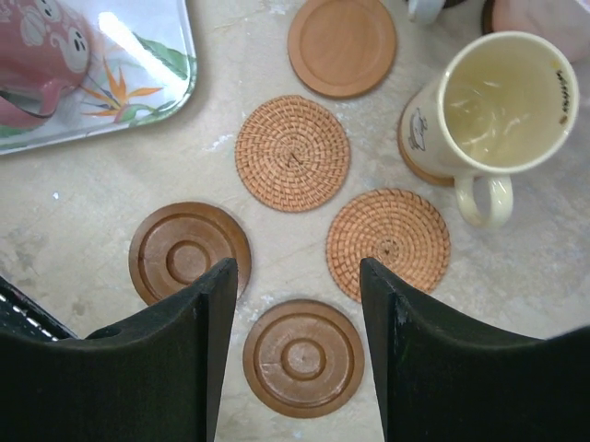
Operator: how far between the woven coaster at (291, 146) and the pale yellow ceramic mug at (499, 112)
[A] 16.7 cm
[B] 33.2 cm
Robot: [A]
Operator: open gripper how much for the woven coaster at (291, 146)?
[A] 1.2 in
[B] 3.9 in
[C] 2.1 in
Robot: [B]
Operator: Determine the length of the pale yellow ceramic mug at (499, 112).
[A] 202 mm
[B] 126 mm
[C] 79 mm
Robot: [B]
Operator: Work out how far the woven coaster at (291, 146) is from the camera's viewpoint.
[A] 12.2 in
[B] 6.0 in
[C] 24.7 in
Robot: [A]
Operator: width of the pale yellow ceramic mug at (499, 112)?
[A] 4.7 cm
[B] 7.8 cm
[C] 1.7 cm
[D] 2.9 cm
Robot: [B]
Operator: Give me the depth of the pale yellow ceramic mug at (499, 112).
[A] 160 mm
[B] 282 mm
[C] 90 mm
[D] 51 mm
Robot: [B]
